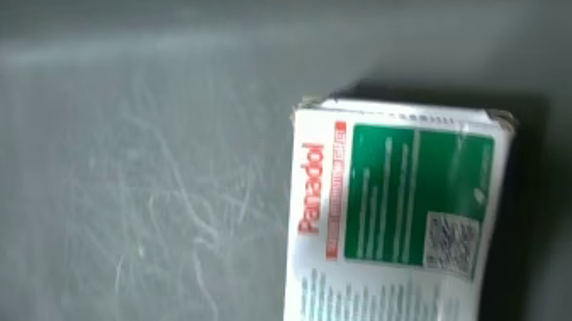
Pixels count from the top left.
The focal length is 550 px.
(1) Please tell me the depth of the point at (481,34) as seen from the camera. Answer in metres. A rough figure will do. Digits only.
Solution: 0.14
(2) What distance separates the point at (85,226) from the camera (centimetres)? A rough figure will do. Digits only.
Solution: 18
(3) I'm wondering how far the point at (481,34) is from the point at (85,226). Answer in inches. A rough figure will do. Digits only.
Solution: 5
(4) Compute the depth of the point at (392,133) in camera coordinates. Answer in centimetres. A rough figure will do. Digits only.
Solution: 13
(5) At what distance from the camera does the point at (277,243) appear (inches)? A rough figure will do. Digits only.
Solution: 6
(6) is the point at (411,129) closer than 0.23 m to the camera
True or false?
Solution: True.
